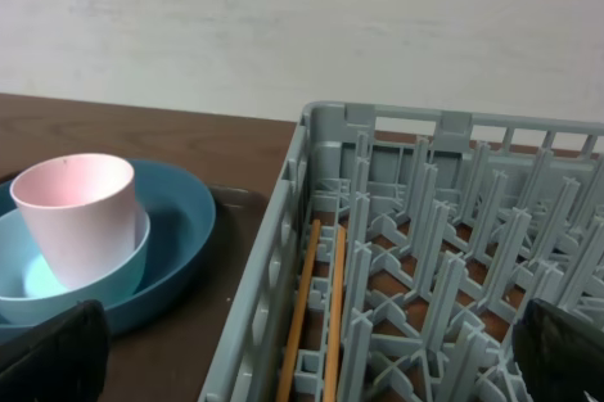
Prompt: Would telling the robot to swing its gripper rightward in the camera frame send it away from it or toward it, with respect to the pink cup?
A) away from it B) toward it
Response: A)

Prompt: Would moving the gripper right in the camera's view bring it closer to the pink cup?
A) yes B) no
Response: B)

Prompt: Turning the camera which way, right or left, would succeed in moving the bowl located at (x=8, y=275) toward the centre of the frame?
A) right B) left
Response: B)

